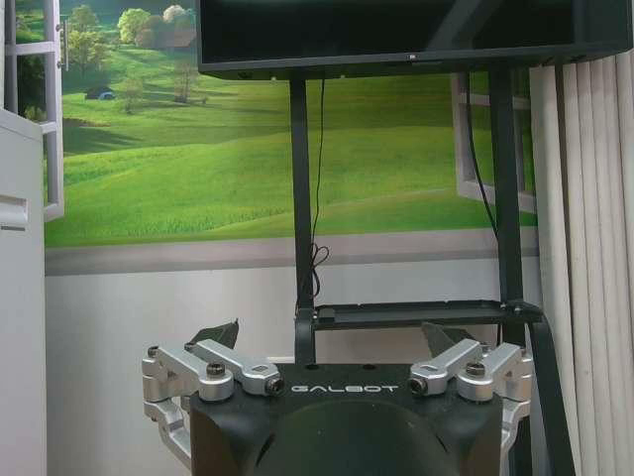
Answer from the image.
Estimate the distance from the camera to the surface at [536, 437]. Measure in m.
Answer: ~0.969 m
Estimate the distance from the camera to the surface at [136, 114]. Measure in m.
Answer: ~1.168 m
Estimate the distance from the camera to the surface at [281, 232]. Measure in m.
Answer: ~1.126 m
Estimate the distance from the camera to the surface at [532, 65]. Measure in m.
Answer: ~0.916 m
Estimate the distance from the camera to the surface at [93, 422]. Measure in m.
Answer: ~1.156 m
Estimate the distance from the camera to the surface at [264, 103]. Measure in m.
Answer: ~1.139 m
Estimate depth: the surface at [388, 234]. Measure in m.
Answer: ~1.102 m
